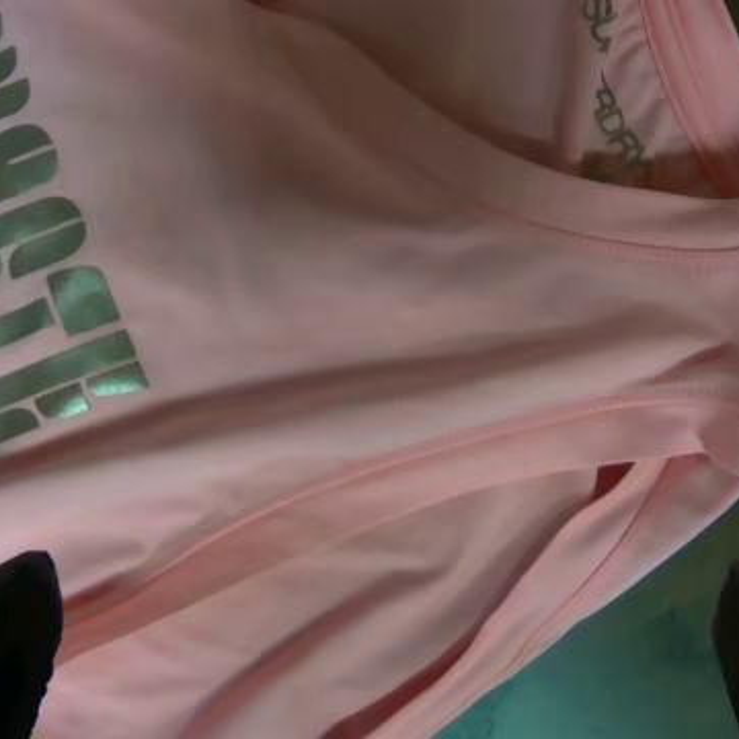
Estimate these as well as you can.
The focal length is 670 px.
If the hand keeps moving straight where it points, how far until the fingertips are level with the pink T-shirt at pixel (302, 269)? (Unit: mm)
119 mm
Relative to where the hand is now, is the pink T-shirt left or right?
left
